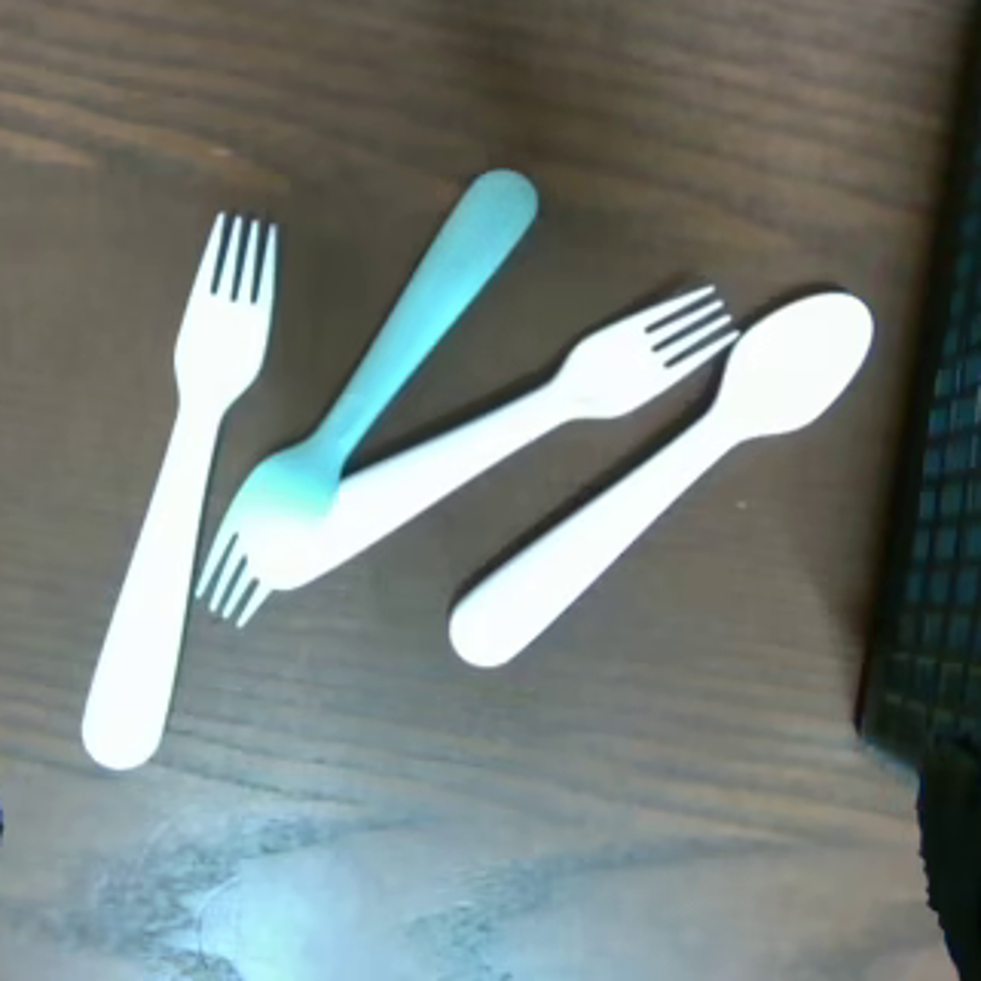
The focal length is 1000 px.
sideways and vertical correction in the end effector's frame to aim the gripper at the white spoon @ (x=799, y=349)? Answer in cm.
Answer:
right 11.0, down 3.9
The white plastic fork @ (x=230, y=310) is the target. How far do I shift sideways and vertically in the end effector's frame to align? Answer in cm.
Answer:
left 6.4, down 2.7
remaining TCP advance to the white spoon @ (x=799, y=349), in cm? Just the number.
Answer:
21.5
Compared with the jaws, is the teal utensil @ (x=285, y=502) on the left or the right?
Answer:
left
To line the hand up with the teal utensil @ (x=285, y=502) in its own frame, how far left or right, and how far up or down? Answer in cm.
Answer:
left 4.5, down 7.3
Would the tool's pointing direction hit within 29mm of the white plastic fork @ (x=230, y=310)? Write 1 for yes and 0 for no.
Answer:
0
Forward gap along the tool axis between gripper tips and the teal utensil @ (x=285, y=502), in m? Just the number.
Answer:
0.179
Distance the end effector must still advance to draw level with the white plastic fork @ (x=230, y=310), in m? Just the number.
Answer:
0.214
